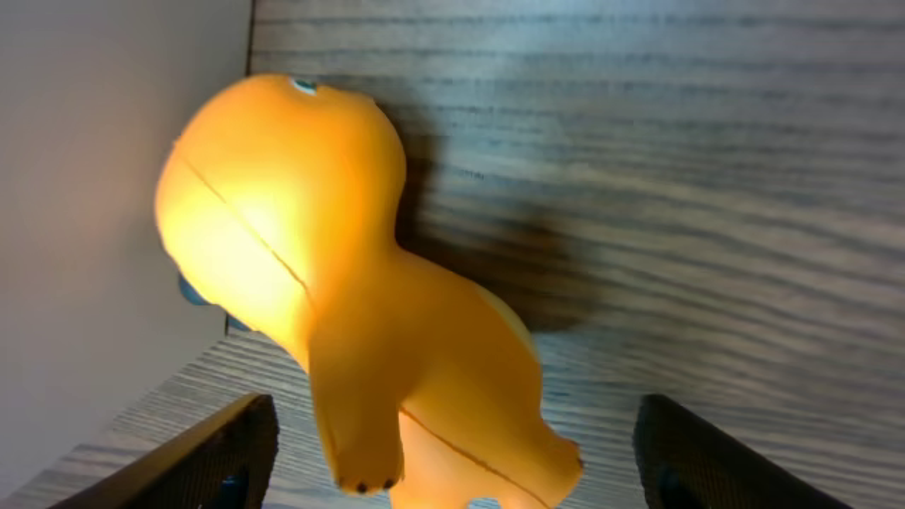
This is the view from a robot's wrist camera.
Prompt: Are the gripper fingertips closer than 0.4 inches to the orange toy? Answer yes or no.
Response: no

